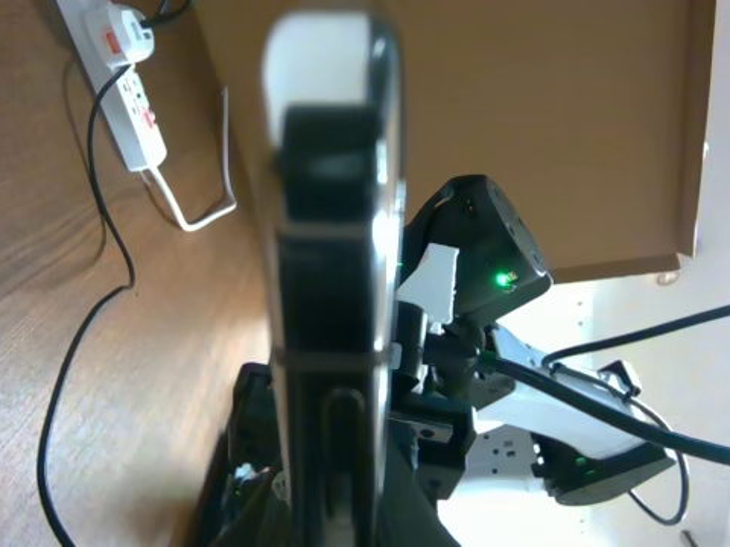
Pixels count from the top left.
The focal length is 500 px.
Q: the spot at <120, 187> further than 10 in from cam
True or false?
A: true
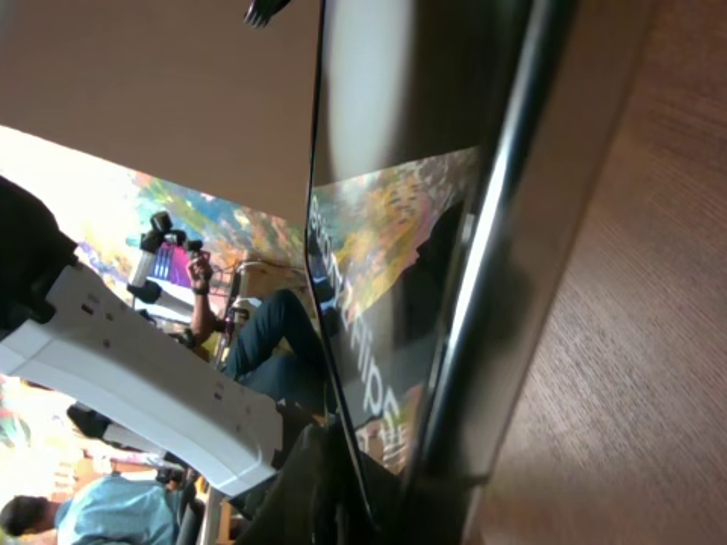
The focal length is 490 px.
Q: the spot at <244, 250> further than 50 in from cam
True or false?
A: true
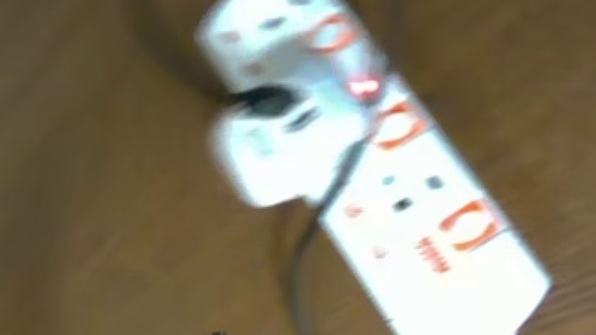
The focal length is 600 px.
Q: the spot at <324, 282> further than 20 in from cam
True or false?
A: false
